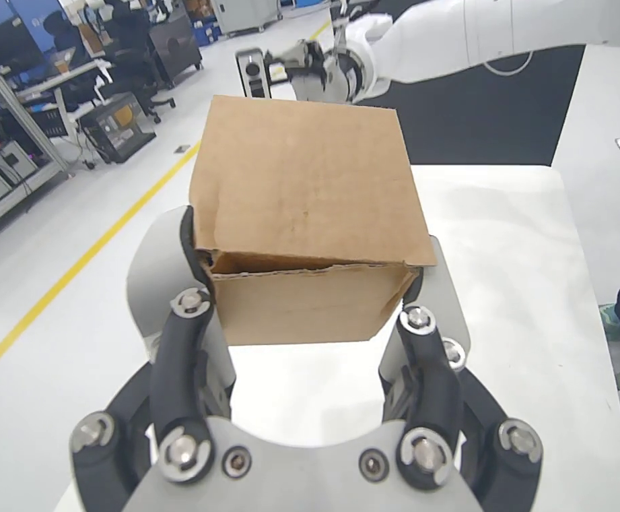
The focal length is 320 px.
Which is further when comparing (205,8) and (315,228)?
(205,8)

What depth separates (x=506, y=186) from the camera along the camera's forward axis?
0.577 metres

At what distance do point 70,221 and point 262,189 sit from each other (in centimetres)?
271.6

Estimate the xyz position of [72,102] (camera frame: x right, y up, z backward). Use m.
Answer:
(-2.269, 1.455, -2.858)

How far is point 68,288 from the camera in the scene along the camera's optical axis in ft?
5.585

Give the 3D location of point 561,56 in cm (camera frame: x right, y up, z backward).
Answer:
(73.6, 58.0, -87.2)

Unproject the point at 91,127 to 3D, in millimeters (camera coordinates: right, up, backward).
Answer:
(-1797, 1048, -2495)

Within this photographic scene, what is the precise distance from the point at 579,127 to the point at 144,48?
13.064 feet

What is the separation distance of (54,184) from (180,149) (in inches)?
49.54

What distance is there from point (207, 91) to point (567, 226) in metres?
3.969

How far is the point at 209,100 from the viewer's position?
10.904 ft

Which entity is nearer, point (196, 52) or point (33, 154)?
point (33, 154)

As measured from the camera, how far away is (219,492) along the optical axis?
5.7cm

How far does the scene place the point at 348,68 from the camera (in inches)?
15.01

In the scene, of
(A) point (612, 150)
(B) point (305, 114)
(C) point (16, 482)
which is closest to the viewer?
(B) point (305, 114)

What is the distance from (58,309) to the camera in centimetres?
161.2

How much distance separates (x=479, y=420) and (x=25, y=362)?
1.951m

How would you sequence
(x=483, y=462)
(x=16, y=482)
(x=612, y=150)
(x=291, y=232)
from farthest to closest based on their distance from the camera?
(x=612, y=150) > (x=16, y=482) > (x=291, y=232) > (x=483, y=462)

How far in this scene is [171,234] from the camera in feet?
0.327

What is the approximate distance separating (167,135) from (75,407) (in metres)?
2.448

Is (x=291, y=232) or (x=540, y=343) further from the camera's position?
(x=540, y=343)

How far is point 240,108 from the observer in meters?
0.129

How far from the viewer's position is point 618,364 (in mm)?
917
